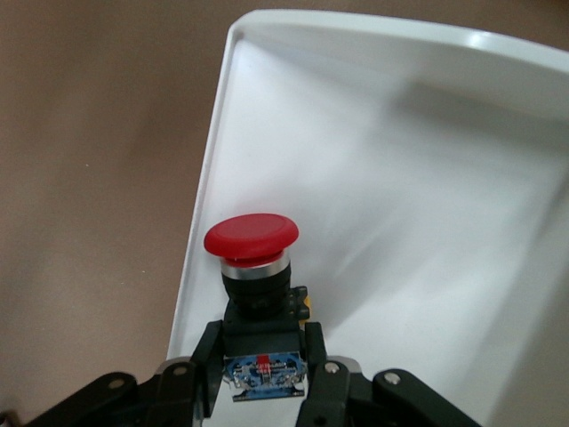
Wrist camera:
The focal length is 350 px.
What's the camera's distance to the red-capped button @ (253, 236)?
133 millimeters
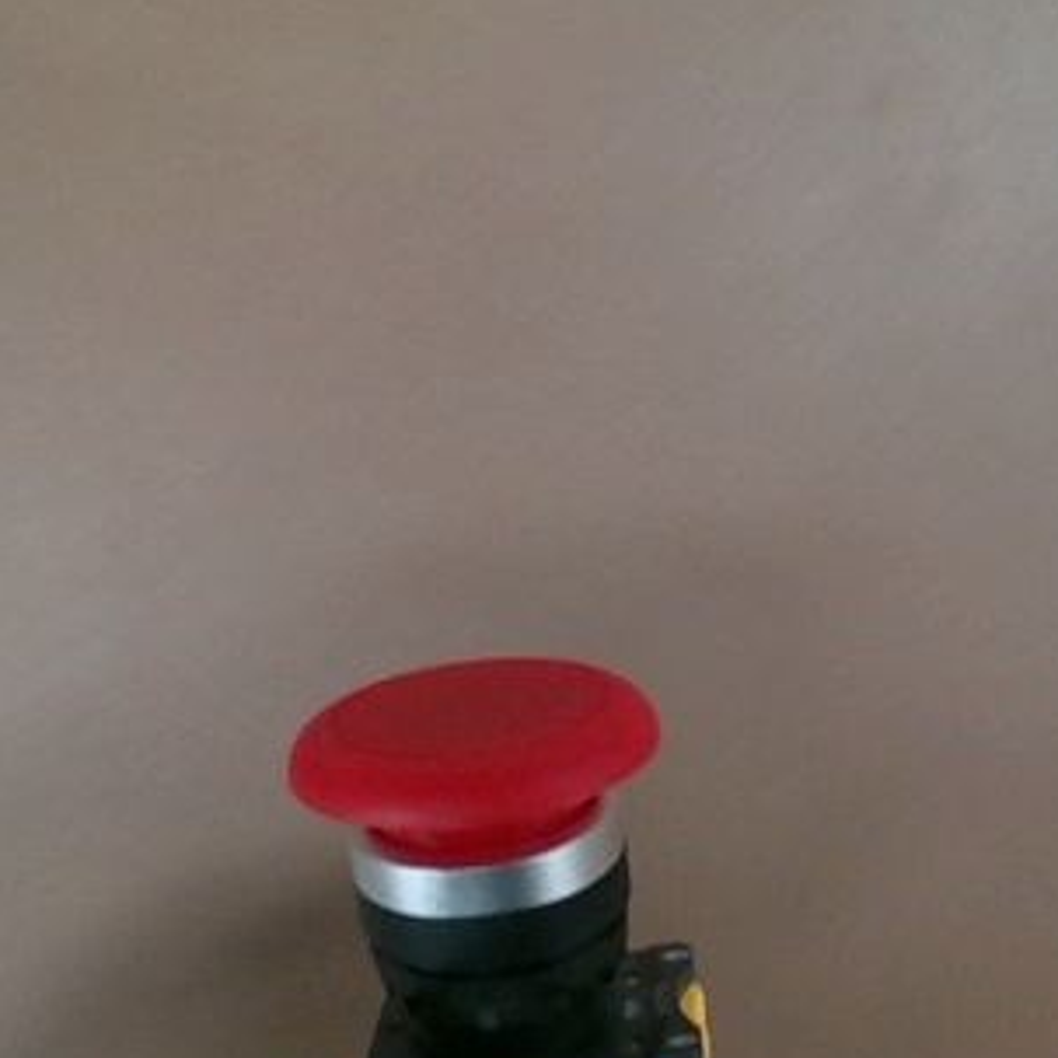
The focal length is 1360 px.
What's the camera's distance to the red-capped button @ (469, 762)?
132 millimeters
